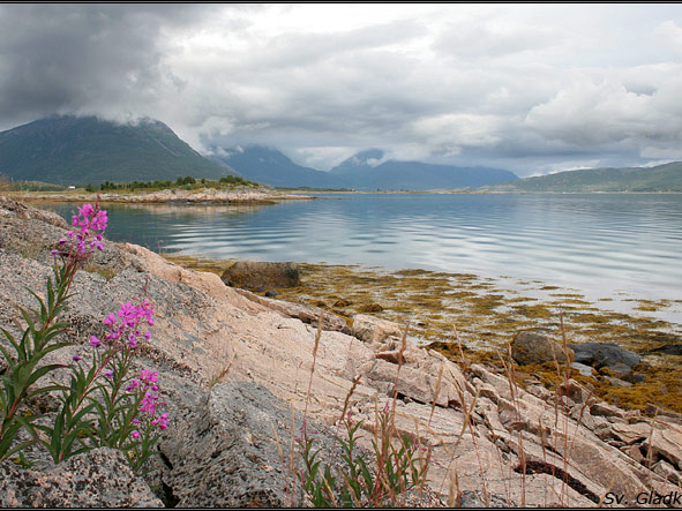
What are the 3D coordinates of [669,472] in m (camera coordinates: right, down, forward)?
(4.38, 2.91, 6.99)

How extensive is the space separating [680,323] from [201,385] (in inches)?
746

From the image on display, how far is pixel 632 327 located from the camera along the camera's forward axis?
18.3 meters

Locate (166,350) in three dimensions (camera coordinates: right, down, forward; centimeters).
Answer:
(-240, 130, 654)

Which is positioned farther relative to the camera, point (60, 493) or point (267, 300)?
point (267, 300)

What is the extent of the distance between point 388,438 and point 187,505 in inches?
57.5

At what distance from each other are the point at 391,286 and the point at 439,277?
343 cm

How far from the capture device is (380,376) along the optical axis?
332 inches

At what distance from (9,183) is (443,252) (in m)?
28.2

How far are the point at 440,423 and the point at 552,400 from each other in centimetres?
576

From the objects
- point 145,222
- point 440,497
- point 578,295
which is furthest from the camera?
point 145,222

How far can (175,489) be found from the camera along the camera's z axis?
3366 millimetres

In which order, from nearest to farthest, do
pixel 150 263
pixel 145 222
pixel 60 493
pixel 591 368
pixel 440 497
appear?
1. pixel 60 493
2. pixel 440 497
3. pixel 150 263
4. pixel 591 368
5. pixel 145 222

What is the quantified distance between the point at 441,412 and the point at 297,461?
4.50 metres

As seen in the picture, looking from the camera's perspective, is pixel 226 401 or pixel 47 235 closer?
pixel 226 401

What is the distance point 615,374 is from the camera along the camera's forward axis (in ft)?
44.8

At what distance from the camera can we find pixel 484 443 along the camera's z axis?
584 cm

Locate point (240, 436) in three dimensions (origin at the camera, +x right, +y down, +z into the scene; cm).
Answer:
(-77, 138, 369)

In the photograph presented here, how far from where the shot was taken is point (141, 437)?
12.3 ft

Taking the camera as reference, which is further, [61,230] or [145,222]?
[145,222]

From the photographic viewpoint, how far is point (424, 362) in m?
9.40

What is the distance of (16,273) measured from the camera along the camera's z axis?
663 centimetres

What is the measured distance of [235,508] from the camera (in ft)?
9.90
